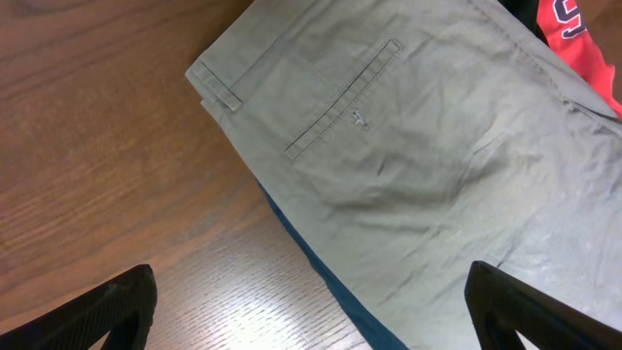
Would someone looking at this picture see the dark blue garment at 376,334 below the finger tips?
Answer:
Yes.
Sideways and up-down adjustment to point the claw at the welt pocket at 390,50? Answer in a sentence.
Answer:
The alignment correction needed for the welt pocket in the gripper's frame is 6.9 cm to the right and 5.6 cm up.
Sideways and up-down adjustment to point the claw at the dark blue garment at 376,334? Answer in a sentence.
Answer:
The alignment correction needed for the dark blue garment at 376,334 in the gripper's frame is 6.7 cm to the right and 20.2 cm down.
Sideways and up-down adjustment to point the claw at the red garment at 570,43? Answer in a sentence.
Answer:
The alignment correction needed for the red garment at 570,43 in the gripper's frame is 26.8 cm to the right and 6.0 cm up.
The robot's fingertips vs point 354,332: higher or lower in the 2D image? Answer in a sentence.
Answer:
In the 2D image, the robot's fingertips appear higher than point 354,332.
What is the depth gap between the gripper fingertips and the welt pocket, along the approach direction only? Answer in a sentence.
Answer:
Measured along the approach axis, the fingertips are short of the welt pocket by 22.0 cm.
